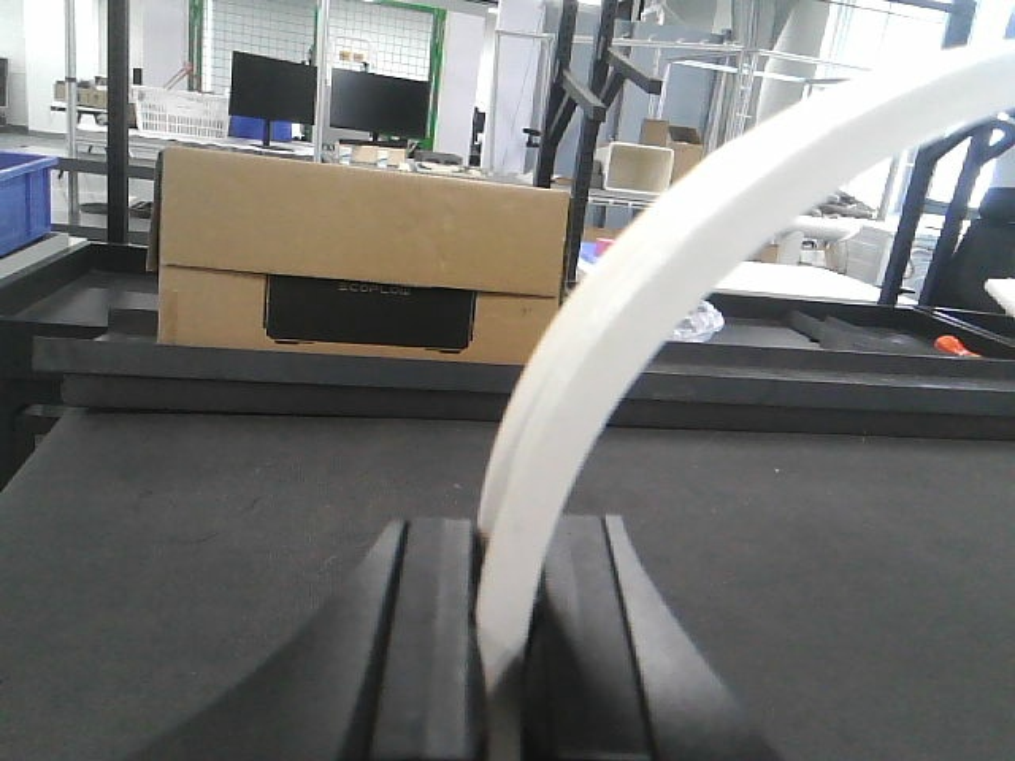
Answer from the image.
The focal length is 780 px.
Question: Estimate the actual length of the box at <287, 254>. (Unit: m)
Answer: Approximately 0.472 m

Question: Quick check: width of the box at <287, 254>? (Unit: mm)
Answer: Approximately 220 mm

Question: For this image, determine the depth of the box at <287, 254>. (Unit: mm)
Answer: Approximately 895 mm

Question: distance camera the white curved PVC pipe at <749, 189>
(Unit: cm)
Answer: Approximately 7.8 cm

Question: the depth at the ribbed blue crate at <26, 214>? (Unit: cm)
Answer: Approximately 130.8 cm

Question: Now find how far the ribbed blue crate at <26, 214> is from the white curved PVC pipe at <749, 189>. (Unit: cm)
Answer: Approximately 147.3 cm

